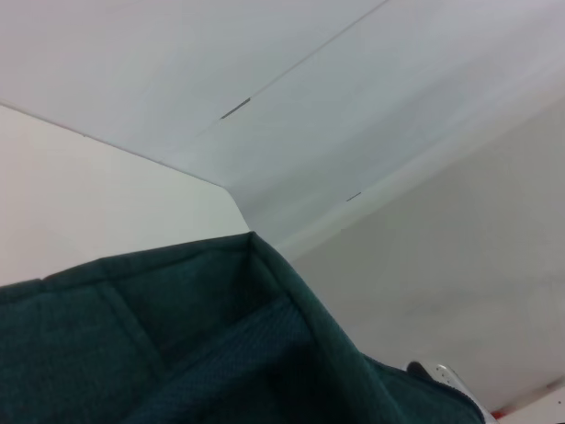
Q1. What's the distance from my viewpoint to the spot at (337,270)? Answer in a sentence.
A1. The distance between the lens and the spot at (337,270) is 63.3 inches.

Q2. Which lies at the greater depth: the spot at (111,77) or the spot at (128,164)? Answer in a sentence.
A2. Given the spot at (111,77) and the spot at (128,164), the farther one from the lens is the spot at (128,164).

Q3. Tell me if the spot at (420,130) is beyond 100 inches from the camera. Return a boolean.
A3. False

